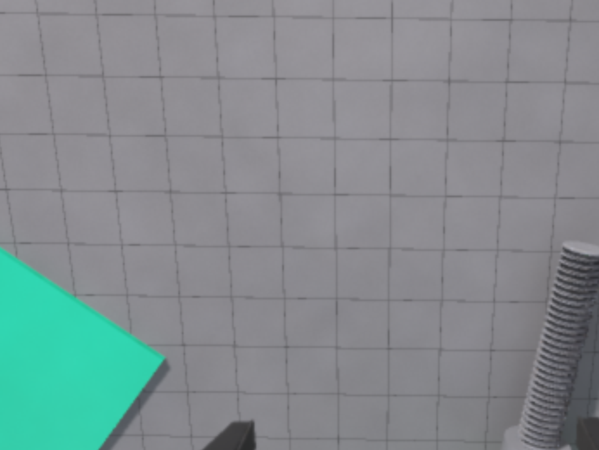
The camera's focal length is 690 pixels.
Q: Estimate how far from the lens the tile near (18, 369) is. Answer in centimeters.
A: 27.3 cm.
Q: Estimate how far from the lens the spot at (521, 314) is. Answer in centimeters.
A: 24.3 cm.
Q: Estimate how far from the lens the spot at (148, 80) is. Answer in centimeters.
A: 24.6 cm.
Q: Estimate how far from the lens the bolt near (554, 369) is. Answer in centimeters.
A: 22.8 cm.
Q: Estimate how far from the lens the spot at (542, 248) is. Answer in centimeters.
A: 23.7 cm.
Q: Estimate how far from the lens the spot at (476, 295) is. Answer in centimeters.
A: 24.4 cm.
